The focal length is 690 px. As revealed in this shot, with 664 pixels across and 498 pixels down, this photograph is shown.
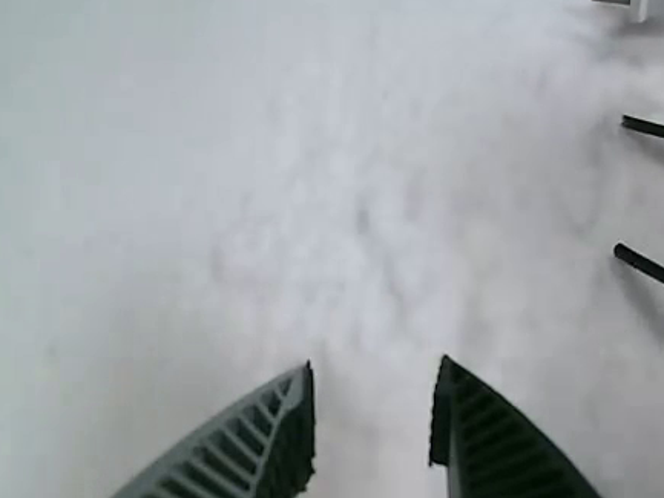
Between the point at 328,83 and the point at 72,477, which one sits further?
the point at 328,83

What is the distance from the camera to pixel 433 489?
17.5 centimetres

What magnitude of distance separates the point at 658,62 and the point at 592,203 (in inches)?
2.10

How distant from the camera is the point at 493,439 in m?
0.107

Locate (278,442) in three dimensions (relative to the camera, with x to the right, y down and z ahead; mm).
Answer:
(-8, 30, 108)

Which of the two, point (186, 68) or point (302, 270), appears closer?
point (302, 270)

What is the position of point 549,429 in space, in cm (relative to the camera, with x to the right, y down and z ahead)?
(5.5, 4.6, 17.2)

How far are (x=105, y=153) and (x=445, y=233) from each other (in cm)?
14.0

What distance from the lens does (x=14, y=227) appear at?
26.7 centimetres

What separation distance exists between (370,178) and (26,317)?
129mm

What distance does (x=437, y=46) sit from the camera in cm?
24.3

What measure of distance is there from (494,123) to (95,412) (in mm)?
155

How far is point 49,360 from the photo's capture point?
0.233 meters

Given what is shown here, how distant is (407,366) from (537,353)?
0.035 meters

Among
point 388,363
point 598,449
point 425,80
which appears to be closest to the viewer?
point 598,449

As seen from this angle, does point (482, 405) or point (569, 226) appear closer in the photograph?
point (482, 405)

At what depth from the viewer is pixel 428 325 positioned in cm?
19.6

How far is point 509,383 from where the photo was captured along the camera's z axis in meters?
0.181

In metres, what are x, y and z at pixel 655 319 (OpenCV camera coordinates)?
(0.084, 0.018, 0.177)

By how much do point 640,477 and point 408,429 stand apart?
0.188 feet

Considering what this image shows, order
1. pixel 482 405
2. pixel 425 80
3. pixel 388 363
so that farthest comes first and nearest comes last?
pixel 425 80, pixel 388 363, pixel 482 405

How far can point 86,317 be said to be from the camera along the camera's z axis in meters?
0.236

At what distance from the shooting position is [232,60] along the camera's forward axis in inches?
10.71
